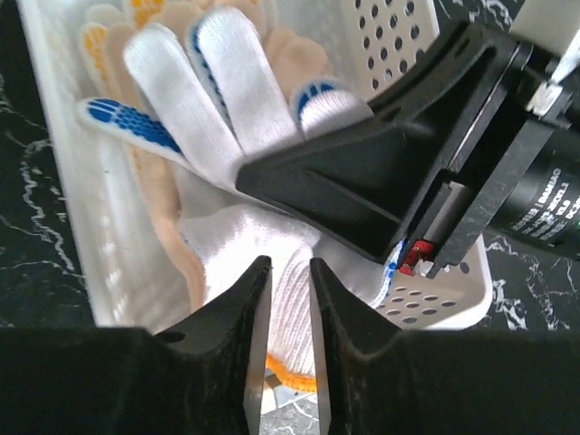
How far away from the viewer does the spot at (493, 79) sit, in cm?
Estimated at 13.0 centimetres.
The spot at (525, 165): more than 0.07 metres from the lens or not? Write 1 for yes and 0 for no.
1
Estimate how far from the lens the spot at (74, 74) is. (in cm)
It's 22.8 centimetres away.
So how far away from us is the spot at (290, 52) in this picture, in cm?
Roughly 25.5 centimetres.
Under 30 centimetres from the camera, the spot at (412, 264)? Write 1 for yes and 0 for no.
1
